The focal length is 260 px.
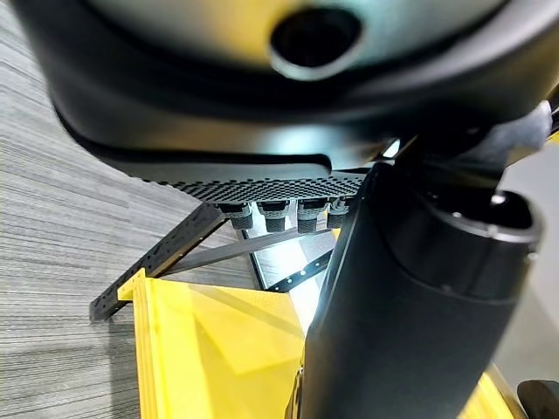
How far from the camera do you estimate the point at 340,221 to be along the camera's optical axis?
154 millimetres

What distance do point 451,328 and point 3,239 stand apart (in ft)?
3.08

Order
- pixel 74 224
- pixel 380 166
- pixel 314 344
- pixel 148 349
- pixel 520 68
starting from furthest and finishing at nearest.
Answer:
1. pixel 74 224
2. pixel 148 349
3. pixel 314 344
4. pixel 380 166
5. pixel 520 68

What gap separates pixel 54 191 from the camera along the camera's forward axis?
0.81m

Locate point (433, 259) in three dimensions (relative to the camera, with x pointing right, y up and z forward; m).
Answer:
(0.031, -0.009, 0.058)

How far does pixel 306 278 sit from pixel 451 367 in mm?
901

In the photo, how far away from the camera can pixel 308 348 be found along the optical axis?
0.315 ft

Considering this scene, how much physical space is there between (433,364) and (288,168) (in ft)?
0.20

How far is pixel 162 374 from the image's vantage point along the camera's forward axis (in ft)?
1.51

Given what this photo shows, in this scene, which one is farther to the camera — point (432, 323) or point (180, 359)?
point (180, 359)

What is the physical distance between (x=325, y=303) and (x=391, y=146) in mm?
51

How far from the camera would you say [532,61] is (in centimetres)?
4.4

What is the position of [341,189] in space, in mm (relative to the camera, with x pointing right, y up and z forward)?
(19, 11, 100)

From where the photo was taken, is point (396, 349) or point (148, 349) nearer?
point (396, 349)

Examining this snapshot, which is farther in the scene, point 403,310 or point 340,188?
point 340,188

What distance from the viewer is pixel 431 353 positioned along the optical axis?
0.217 ft

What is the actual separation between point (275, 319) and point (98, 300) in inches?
18.23

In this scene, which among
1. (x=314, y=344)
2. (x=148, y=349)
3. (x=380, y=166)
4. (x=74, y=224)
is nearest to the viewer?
(x=380, y=166)

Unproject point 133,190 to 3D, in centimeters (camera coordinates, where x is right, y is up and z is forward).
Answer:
(-64.3, 11.8, 107.4)

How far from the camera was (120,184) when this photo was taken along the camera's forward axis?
1.04 m

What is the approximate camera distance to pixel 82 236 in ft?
2.62

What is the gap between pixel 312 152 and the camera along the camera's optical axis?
0.208ft

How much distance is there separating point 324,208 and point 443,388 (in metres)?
0.09
